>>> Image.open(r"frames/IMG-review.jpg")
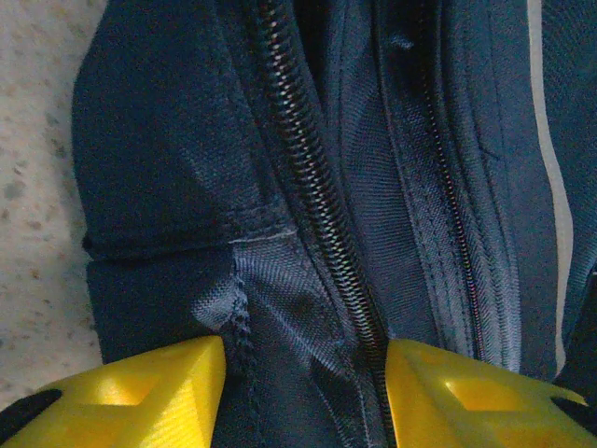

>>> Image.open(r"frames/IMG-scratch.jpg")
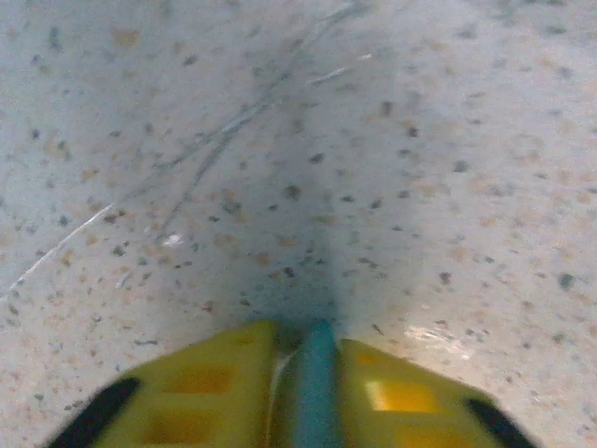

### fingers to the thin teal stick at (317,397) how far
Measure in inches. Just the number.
0.8

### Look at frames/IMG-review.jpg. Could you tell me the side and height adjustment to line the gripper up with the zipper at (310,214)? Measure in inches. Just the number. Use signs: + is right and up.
(0.0, 1.5)

